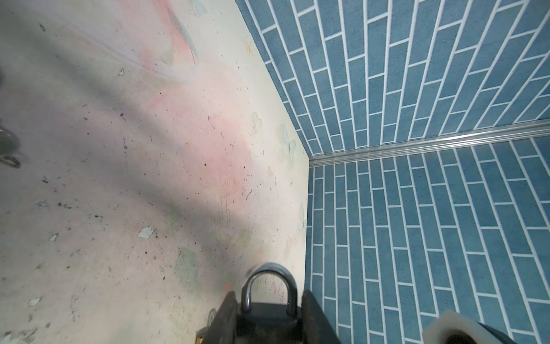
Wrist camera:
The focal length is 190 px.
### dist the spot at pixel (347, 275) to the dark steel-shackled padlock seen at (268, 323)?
~24.6 inches

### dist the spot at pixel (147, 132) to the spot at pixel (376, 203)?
~27.1 inches

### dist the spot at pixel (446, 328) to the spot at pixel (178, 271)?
~8.9 inches

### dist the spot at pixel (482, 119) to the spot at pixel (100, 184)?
~34.1 inches

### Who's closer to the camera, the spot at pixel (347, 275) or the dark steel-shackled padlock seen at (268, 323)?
the dark steel-shackled padlock seen at (268, 323)

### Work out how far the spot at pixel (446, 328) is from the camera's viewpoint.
~4.6 inches

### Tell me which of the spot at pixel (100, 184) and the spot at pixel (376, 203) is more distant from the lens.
the spot at pixel (376, 203)

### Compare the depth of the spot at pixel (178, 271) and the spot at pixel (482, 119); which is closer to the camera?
the spot at pixel (178, 271)

